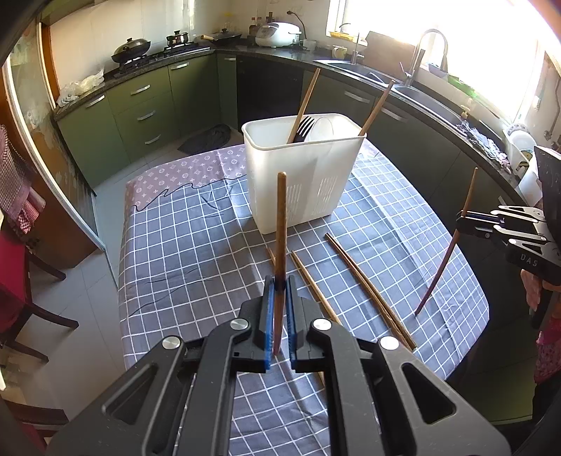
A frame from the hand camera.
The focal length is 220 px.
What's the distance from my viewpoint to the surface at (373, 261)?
The z-distance from the camera to the surface at (373, 261) is 31.1 cm.
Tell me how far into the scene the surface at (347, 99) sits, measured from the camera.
In this image, the depth of the surface at (347, 99) is roughly 79.9 cm.
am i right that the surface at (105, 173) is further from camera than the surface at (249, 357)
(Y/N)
Y.
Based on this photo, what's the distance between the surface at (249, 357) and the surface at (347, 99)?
The segment joining the surface at (249, 357) and the surface at (347, 99) has a length of 101.2 cm.
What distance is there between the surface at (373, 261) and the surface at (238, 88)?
The real-world distance between the surface at (373, 261) and the surface at (238, 88) is approximately 150.0 cm.
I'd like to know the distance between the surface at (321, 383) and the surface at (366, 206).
Measured in 3D, the distance from the surface at (321, 383) to the surface at (366, 206) is 30.3 cm.
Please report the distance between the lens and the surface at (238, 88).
The depth at the surface at (238, 88) is 128.6 cm.
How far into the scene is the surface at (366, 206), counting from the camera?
The camera sees the surface at (366, 206) at a depth of 37.5 cm.
